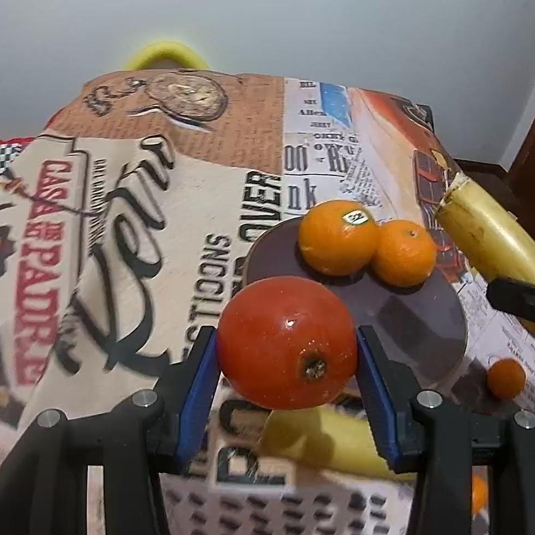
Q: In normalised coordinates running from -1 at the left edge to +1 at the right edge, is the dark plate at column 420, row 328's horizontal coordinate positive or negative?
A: positive
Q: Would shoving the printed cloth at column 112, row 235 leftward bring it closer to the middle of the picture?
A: no
